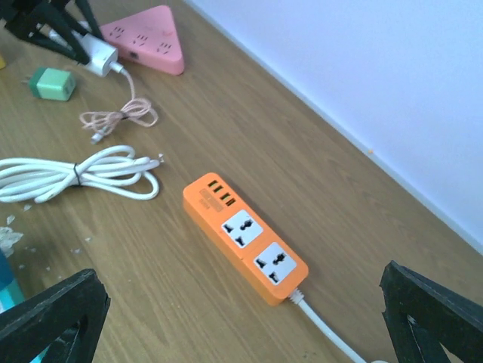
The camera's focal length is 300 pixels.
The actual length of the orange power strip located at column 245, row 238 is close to 15.7cm.
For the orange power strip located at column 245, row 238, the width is 5.3cm.
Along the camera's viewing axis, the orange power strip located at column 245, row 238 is 31.0cm out.
